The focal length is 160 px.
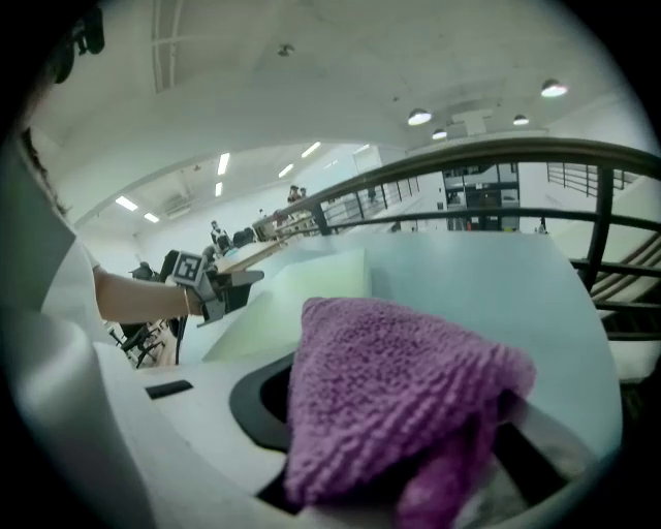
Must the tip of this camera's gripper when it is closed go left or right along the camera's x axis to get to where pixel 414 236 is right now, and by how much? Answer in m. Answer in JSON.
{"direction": "right", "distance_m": 0.321}

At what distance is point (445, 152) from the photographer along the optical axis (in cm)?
41.6

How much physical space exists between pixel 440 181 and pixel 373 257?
23.768 feet

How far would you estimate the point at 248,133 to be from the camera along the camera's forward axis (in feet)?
5.915

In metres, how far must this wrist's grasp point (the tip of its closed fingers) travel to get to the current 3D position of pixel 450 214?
0.682

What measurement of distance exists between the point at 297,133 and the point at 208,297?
3.172 meters

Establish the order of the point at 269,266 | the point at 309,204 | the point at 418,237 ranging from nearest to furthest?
the point at 418,237 → the point at 269,266 → the point at 309,204

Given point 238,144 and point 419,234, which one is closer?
point 419,234

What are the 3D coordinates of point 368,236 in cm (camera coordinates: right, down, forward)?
(17.7, -11.5, 72.0)

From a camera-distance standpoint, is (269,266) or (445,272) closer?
(445,272)

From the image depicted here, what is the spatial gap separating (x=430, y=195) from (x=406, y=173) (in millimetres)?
6821

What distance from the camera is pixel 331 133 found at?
2788 millimetres

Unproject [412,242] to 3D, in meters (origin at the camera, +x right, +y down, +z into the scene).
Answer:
(0.279, -0.062, 0.495)

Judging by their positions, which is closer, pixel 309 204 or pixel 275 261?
pixel 275 261

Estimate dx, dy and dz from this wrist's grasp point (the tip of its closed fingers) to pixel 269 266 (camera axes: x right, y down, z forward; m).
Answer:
(-0.317, -0.023, 0.683)

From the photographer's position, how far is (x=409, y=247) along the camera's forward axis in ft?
1.519

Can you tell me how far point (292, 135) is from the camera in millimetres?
2304

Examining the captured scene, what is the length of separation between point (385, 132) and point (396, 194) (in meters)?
2.115

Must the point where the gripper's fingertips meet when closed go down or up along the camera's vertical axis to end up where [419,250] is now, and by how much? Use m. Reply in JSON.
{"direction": "up", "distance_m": 0.082}

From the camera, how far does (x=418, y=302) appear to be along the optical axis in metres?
0.247

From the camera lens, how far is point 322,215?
105.7 cm

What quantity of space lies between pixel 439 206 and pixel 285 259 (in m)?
7.205

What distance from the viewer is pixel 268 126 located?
1.940 metres

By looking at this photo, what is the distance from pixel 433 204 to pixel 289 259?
7090 mm

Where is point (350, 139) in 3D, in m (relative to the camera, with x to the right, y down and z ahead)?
(0.480, -2.900, 3.202)

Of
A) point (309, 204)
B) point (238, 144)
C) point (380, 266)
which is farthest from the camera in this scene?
point (238, 144)

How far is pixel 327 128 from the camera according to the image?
2.665 m
